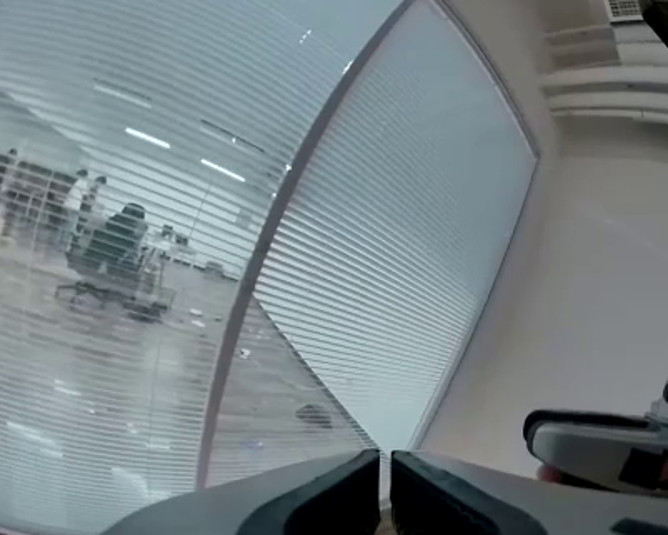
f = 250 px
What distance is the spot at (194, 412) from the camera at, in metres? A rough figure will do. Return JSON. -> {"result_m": 0.62}
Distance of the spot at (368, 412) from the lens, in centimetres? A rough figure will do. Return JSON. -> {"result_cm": 94}
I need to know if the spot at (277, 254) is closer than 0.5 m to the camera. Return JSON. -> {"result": false}
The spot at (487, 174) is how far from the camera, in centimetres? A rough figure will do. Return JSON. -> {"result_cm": 105}
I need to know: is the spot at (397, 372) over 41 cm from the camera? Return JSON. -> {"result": true}
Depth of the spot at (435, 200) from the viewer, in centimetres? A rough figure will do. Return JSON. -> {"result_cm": 93}
